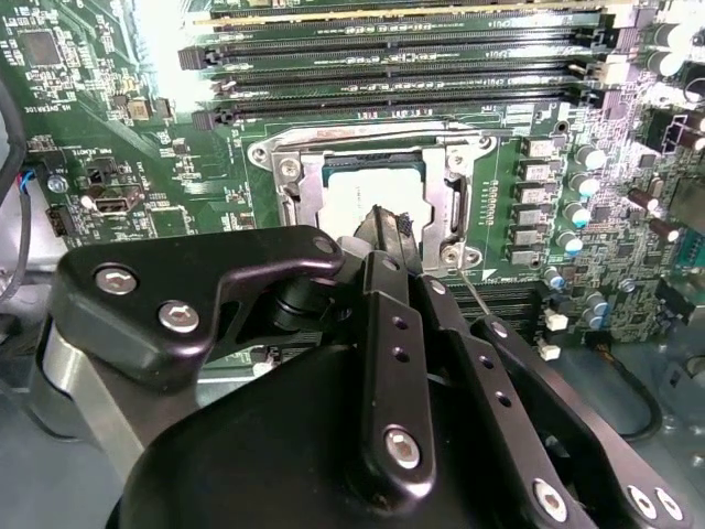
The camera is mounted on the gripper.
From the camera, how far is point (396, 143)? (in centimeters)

The depth is 17.9 cm.

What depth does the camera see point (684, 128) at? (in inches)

Estimated at 6.9 in.

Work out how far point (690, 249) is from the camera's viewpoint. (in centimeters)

Somewhere near 20.6 cm.

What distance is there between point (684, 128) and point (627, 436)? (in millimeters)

The distance is about 134 mm.

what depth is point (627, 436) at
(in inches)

Point (627, 436) sits about 7.6 in away.

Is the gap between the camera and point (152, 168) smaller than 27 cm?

yes

